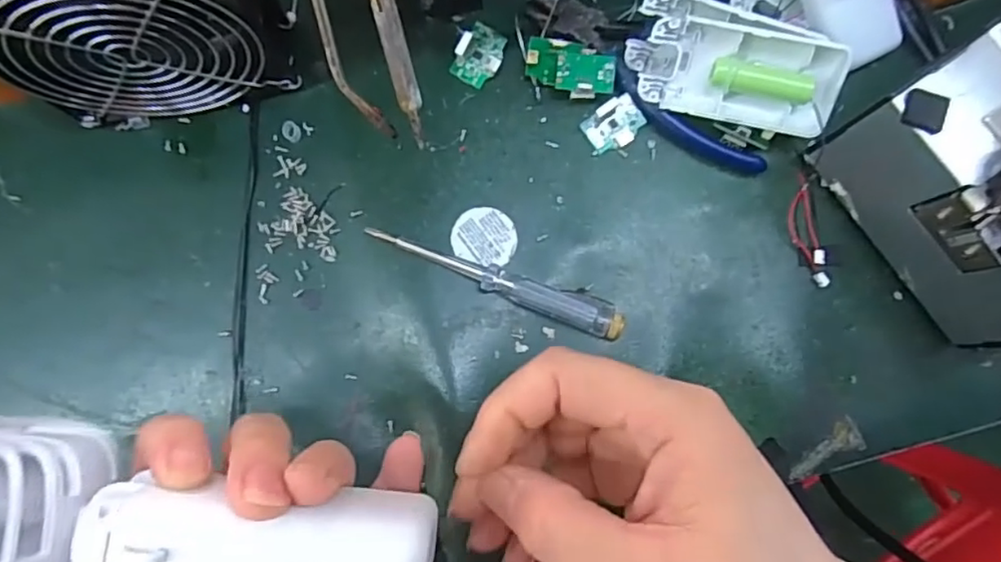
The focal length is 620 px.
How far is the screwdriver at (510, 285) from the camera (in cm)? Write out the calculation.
Edge pixels: (366, 227), (623, 329)
Physical size across the line of sight ≈ 14.3 cm
Size in pixels = sqrt((623 - 366)^2 + (329 - 227)^2) = 277 px
Depth = focal length * physical size / size in pixels = 620 * 14.3 / 277 = 32.0 cm
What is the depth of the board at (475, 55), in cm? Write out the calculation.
Edge pixels: (492, 28), (465, 83)
Physical size across the line of sight ≈ 3.3 cm
Size in pixels = sqrt((492 - 465)^2 + (83 - 28)^2) = 61 px
Depth = focal length * physical size / size in pixels = 620 * 3.3 / 61 = 33.5 cm
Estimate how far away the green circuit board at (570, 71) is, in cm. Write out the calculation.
Edge pixels: (525, 59), (615, 78)
Physical size across the line of sight ≈ 4.8 cm
Size in pixels = sqrt((615 - 525)^2 + (78 - 59)^2) = 92 px
Depth = focal length * physical size / size in pixels = 620 * 4.8 / 92 = 32.3 cm
